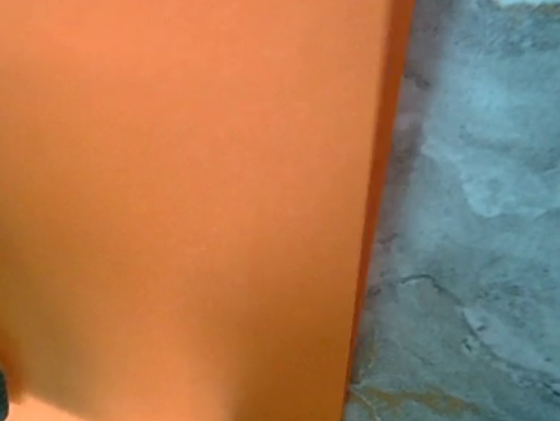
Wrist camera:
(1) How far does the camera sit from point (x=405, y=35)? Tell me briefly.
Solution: Looks like 70 mm.
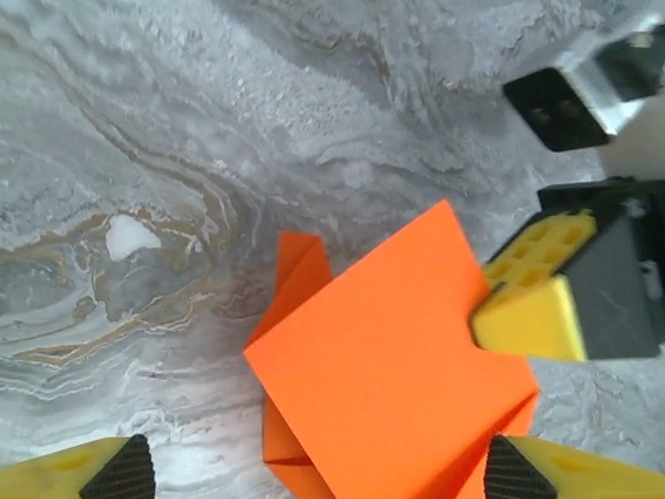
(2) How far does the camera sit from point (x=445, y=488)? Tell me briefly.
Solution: Looks like 205 mm.
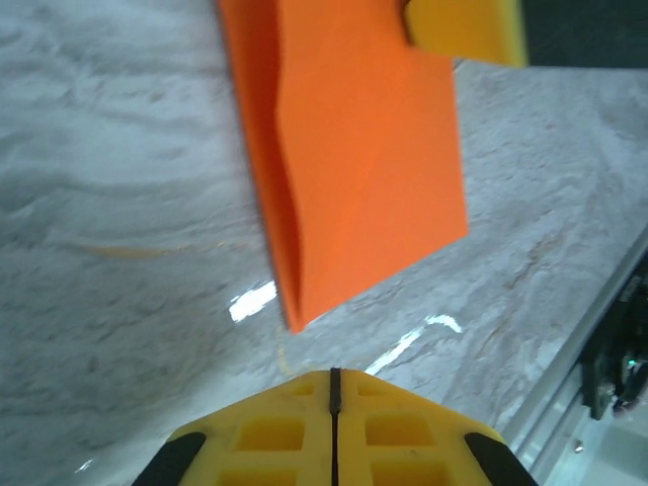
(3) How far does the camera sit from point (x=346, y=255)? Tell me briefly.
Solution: Looks like 125 mm.
